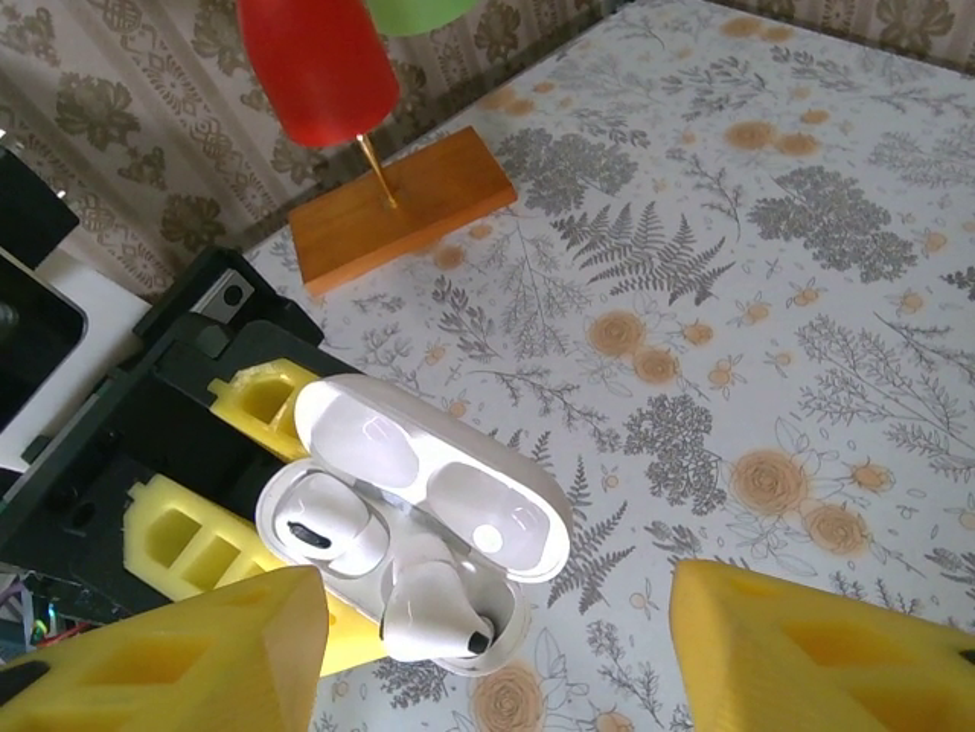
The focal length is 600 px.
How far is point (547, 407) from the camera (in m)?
0.42
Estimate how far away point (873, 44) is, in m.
0.56
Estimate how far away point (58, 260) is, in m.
0.14
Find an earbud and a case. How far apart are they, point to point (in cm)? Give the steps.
Earbud: at (323, 522), depth ≈ 11.1 cm
Case: at (428, 473), depth ≈ 11.1 cm
Gap in the image plane ≈ 2.2 cm
Depth gap = 11.1 − 11.1 = 0.0 cm
Total distance = √(gap in the image plane² + depth gap²) = √(2.2² + 0.0²) = 2.2 cm
